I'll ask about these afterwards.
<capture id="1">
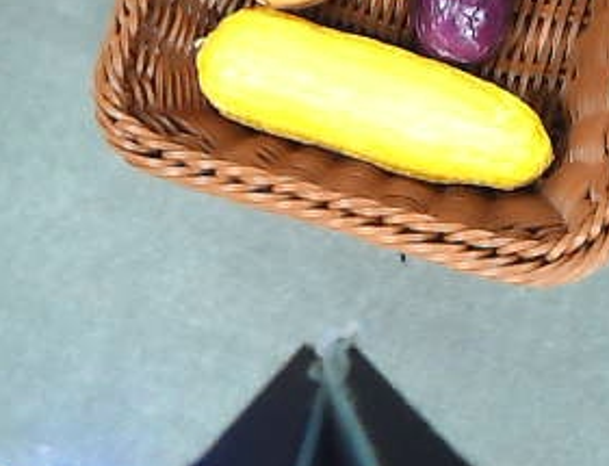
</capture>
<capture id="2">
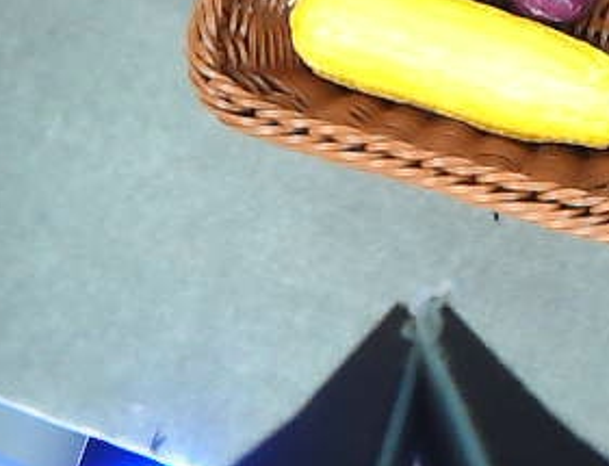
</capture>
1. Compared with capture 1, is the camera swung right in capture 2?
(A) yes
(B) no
(B) no
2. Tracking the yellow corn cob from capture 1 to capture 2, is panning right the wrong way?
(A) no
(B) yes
(A) no
